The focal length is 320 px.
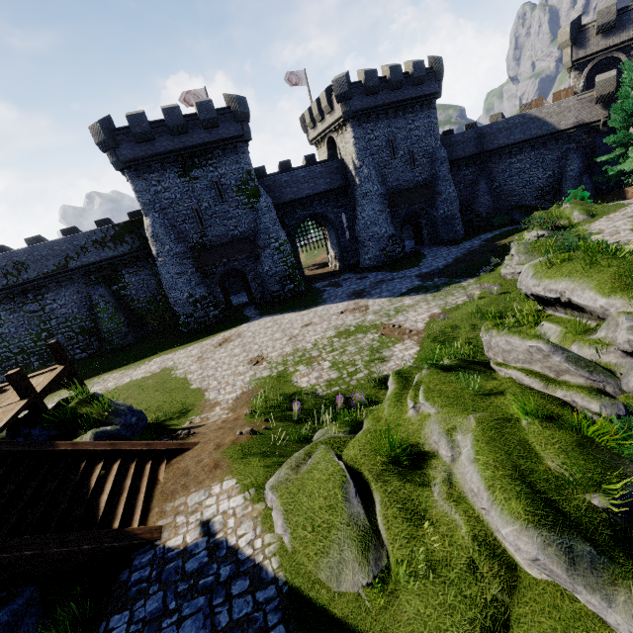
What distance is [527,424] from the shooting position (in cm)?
585

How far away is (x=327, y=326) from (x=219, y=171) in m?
17.2

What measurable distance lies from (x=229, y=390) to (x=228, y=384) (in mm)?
668

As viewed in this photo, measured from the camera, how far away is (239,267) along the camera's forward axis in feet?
96.2

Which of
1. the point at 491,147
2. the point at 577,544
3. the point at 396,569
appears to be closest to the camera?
the point at 577,544

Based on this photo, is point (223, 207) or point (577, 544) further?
point (223, 207)

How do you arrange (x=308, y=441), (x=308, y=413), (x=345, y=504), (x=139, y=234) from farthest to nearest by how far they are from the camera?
1. (x=139, y=234)
2. (x=308, y=413)
3. (x=308, y=441)
4. (x=345, y=504)

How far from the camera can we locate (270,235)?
95.7 feet

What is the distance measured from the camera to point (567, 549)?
399 cm

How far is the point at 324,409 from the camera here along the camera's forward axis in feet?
40.6

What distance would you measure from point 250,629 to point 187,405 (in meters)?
12.0

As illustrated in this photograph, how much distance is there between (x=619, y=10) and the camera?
28.3 meters

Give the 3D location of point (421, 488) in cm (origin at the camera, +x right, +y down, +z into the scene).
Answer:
(195, 317, 585)

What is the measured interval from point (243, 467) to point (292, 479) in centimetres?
199

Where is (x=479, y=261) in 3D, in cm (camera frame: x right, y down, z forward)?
(1308, -441, 2544)

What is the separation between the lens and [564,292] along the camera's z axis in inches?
364

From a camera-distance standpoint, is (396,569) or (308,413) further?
(308,413)

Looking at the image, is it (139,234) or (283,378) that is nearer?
(283,378)

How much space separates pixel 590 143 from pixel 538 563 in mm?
40355

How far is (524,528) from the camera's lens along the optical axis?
165 inches

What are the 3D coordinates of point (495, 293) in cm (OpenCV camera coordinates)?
(949, -124, 1683)

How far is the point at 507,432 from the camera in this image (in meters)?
5.78

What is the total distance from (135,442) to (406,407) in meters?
7.78
